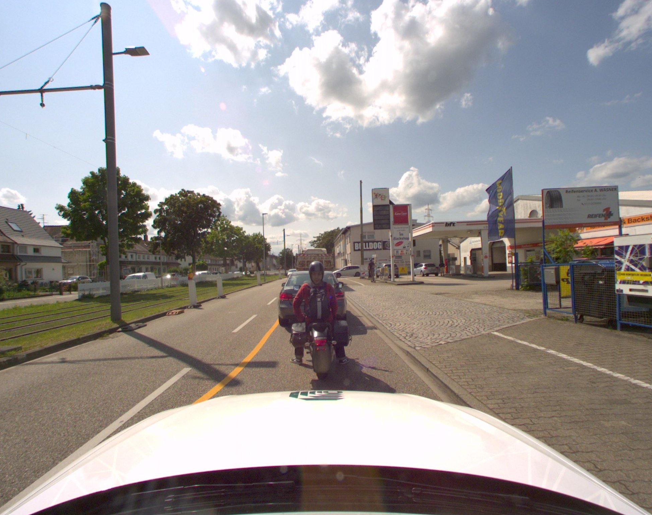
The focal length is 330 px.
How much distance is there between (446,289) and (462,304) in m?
7.16

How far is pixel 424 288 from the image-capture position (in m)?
19.3

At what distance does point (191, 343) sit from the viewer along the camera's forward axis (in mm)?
6847

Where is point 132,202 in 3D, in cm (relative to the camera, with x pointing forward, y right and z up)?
(2396, -1453, 408)

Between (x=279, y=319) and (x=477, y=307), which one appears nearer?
(x=279, y=319)

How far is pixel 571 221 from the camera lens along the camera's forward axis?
28.1 feet

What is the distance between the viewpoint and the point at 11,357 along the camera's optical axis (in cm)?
579

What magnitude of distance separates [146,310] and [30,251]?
3600 cm

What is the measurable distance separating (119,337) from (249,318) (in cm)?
353

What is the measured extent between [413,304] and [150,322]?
9.17 m

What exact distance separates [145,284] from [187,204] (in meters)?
13.6

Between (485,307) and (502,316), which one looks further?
(485,307)

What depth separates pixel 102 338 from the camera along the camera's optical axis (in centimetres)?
799

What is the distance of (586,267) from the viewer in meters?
7.28

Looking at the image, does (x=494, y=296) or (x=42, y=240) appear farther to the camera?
(x=42, y=240)

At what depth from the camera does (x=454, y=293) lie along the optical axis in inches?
603

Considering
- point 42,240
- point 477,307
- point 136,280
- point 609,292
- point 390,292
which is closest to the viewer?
point 609,292

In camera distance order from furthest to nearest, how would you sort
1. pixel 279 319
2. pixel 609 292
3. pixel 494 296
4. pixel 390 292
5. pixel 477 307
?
pixel 390 292
pixel 494 296
pixel 477 307
pixel 279 319
pixel 609 292

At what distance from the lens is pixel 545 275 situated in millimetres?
8321

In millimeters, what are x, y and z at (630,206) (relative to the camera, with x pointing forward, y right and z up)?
(24146, 21425, 3493)

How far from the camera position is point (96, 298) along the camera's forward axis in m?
21.3

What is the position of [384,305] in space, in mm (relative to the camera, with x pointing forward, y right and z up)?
(12230, 2159, -1775)

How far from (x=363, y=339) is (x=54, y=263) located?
4893cm
